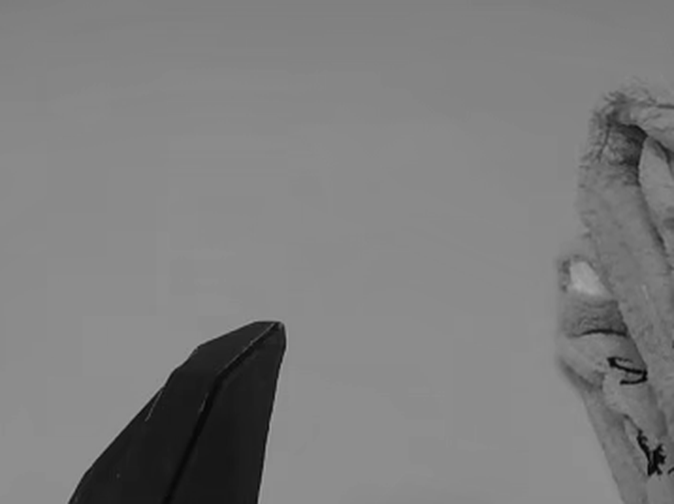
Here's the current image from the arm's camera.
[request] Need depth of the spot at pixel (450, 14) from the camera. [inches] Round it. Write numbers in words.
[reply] Twenty-three inches.
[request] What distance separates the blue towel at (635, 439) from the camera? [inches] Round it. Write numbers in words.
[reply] Seven inches.
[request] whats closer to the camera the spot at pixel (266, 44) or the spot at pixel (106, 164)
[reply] The spot at pixel (106, 164).
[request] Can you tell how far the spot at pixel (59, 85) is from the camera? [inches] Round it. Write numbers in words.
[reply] Twenty-one inches.
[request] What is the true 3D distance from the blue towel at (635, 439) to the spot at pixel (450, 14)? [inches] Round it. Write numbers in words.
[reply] Nineteen inches.
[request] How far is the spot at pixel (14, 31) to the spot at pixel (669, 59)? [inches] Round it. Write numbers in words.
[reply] Twenty-one inches.
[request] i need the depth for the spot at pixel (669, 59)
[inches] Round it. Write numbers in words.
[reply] Eighteen inches.
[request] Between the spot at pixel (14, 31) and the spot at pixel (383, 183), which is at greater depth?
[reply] The spot at pixel (14, 31).
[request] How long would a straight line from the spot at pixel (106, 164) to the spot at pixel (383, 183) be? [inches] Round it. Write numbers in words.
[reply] Six inches.
